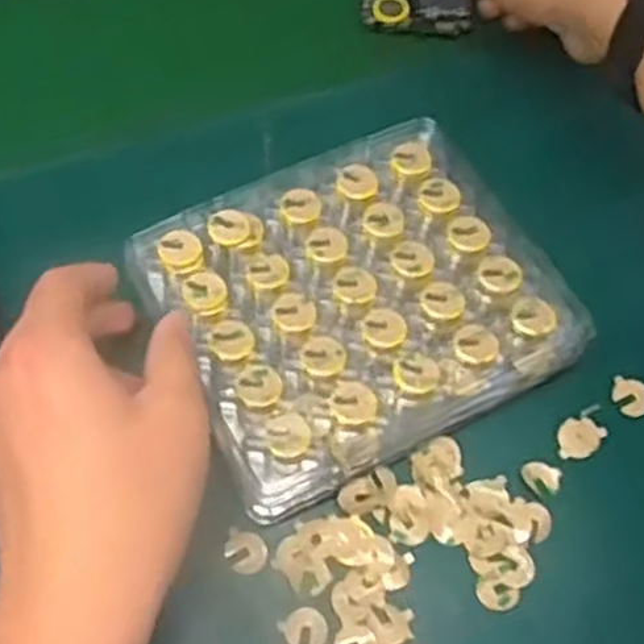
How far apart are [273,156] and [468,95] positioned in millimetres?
127

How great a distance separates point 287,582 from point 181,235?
16.3 cm

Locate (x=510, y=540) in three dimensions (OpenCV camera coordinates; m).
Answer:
(0.083, 0.097, 0.402)

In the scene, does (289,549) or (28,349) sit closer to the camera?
(28,349)

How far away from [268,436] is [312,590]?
7.1 cm

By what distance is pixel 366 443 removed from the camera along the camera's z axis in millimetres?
383

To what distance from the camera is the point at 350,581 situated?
38.7 centimetres

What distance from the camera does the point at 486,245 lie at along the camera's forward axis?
43.2 cm

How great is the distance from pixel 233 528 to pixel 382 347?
4.08 inches

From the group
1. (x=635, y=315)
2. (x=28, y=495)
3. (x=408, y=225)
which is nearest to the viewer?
(x=28, y=495)

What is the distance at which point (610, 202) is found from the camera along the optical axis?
19.88 inches

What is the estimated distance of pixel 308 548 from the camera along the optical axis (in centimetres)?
39.2

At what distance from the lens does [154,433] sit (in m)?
0.318

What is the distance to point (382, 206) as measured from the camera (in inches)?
17.08

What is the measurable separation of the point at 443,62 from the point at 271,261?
0.217 m

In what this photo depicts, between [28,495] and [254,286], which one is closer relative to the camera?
[28,495]

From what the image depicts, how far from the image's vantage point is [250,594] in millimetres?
381

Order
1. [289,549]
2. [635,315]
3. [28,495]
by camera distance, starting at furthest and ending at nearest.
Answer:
[635,315] > [289,549] > [28,495]

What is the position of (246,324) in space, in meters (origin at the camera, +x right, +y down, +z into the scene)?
(-0.034, 0.001, 0.401)

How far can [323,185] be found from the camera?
44.3 cm

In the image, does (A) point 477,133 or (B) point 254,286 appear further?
(A) point 477,133

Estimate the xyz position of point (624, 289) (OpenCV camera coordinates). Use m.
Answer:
(0.169, -0.019, 0.509)
